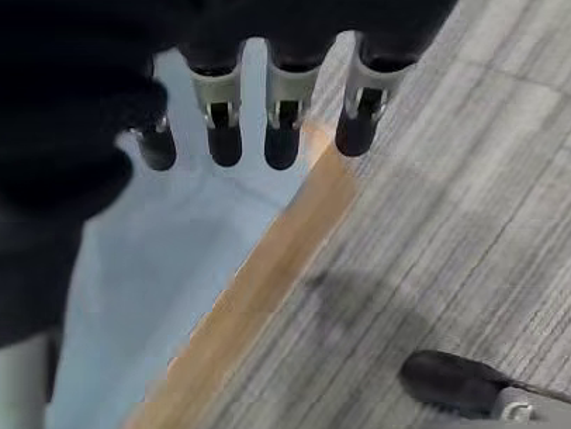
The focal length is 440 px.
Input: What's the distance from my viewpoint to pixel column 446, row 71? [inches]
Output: 28.1
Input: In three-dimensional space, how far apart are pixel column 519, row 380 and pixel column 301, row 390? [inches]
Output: 10.3
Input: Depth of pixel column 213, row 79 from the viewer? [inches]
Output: 5.7
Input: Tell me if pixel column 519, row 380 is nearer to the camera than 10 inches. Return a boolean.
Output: false
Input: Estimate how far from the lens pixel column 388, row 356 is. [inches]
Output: 24.4
